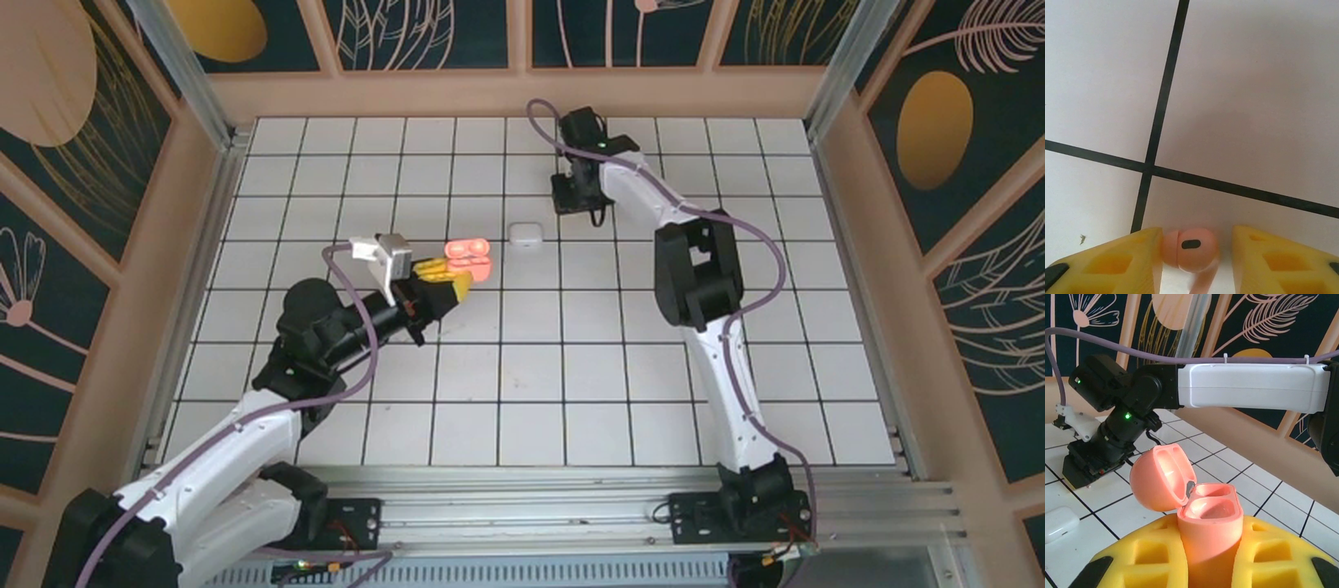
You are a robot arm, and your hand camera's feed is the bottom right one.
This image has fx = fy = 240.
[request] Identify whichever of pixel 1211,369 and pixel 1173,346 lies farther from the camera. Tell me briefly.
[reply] My answer is pixel 1173,346.
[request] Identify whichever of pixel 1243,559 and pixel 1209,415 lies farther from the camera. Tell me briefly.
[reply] My answer is pixel 1209,415.
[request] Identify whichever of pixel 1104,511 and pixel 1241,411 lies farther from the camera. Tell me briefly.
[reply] My answer is pixel 1241,411.
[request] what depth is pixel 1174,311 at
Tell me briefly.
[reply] Pixel 1174,311 sits about 757 millimetres away.
